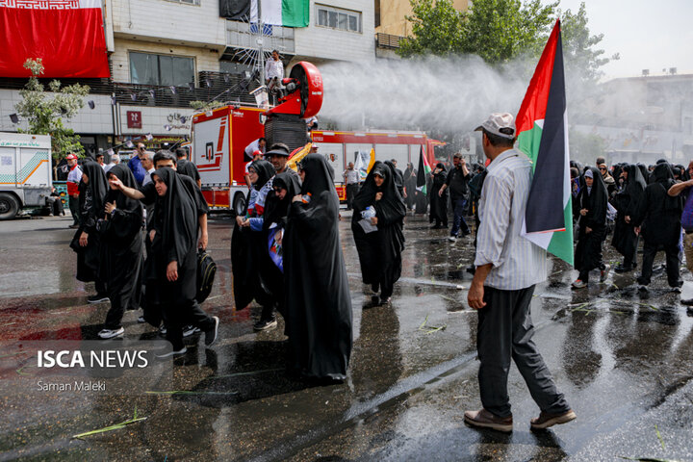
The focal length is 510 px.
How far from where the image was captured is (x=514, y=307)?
3102mm

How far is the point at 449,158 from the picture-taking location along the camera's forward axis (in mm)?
31703

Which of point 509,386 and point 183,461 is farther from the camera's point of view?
point 509,386

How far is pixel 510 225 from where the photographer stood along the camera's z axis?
9.96 ft

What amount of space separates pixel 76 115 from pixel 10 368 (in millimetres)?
25207

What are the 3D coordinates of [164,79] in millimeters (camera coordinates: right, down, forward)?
(-10187, -8467, 28656)

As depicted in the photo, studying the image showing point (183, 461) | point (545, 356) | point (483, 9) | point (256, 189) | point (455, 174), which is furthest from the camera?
point (483, 9)

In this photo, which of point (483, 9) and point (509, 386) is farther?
point (483, 9)

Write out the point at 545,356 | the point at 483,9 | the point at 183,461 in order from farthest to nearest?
the point at 483,9 → the point at 545,356 → the point at 183,461

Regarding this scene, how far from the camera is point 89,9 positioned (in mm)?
25641

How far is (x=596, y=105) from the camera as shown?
149 ft

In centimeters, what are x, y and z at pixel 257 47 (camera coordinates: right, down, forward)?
(-521, -1073, 3002)

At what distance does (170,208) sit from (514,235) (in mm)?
2771

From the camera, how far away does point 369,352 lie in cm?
459

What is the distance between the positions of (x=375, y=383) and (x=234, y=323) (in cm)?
218

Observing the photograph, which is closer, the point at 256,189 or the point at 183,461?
the point at 183,461

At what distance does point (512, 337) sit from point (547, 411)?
1.56 feet

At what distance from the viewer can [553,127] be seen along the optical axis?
3062 mm

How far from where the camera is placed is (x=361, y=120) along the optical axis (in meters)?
26.9

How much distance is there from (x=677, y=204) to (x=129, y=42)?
28050 mm

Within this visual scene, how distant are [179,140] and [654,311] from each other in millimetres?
25961

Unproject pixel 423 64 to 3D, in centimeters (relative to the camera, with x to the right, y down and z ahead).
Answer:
(430, -934, 2886)

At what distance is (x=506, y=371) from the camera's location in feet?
10.2
